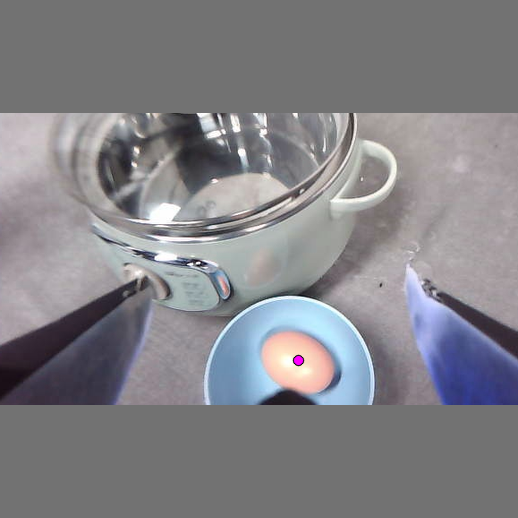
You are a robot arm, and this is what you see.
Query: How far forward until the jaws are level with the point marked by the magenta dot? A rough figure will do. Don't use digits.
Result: Six inches
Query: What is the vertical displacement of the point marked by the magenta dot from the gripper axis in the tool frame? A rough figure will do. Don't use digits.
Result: Six inches down
